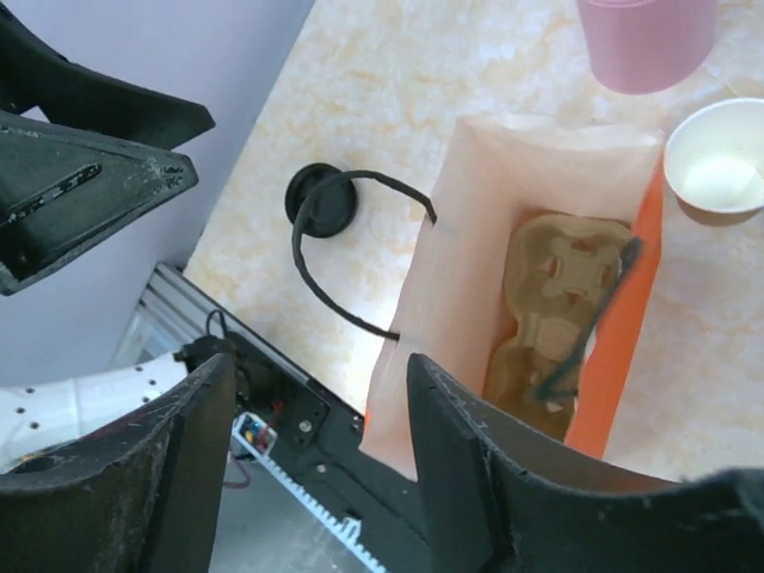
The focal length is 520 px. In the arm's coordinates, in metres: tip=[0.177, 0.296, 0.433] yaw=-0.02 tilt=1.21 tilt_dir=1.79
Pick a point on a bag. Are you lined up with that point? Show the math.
Bag: pixel (529, 166)
Going straight down, the gripper lands at: (562, 410)
Offset right in the picture ~ 0.028 m, ignoring height (the point only appears left of the landing spot because of the viewpoint)
Offset up in the picture ~ 0.155 m
Picture right, in the arm's axes = (cos(yaw), sin(yaw)) = (cos(-0.02), sin(-0.02)) = (1.000, -0.020)
Picture up, in the arm's axes = (-sin(yaw), cos(yaw)) = (0.020, 1.000)
Move = offset right * picture right + offset up * picture up = 0.028 * (1.000, -0.020) + 0.155 * (0.020, 1.000) = (0.031, 0.154) m
New position = tip + move = (0.177, 0.296) + (0.031, 0.154) = (0.208, 0.450) m
Distance to move = sqrt(0.031**2 + 0.154**2) = 0.157 m
Lined up (within 0.02 m)? 0.157 >= 0.02, so no
